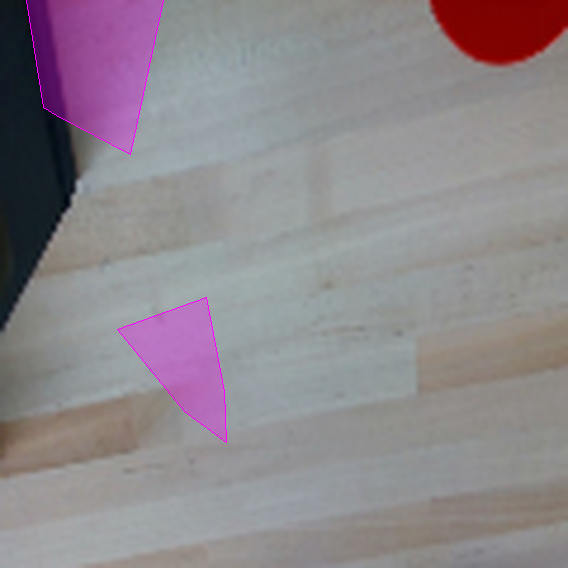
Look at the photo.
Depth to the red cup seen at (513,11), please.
9.0 in
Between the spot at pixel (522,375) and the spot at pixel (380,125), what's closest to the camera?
the spot at pixel (380,125)
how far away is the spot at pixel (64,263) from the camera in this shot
13.9 in
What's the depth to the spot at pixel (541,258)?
14.2 in
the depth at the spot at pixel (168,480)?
16.5 in
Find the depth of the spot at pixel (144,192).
13.3 in
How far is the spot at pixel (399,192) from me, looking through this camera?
13.5 in
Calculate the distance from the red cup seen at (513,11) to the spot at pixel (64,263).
10.4 in
